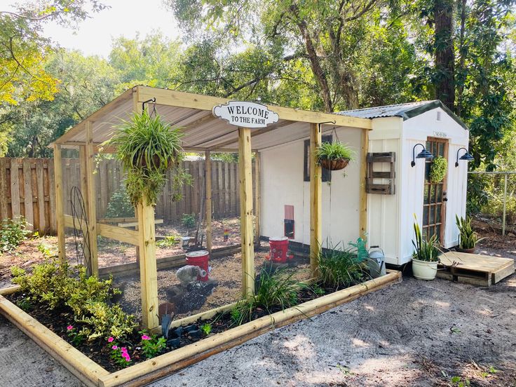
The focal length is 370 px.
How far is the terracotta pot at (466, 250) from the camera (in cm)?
612.5
